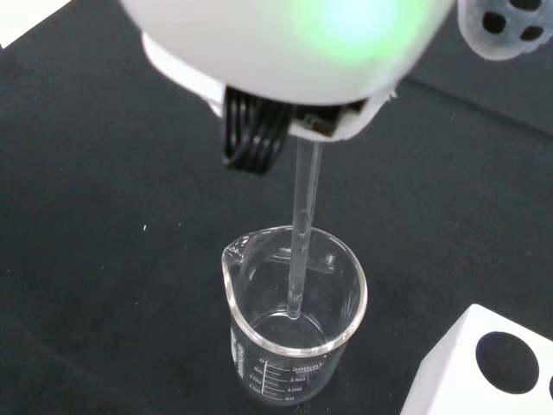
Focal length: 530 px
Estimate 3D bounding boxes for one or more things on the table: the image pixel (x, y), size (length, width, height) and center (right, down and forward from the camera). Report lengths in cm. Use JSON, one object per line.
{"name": "clear glass beaker", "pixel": [280, 360], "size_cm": [6.8, 6.4, 10.0], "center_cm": [0.6, 6.4, 29.1]}

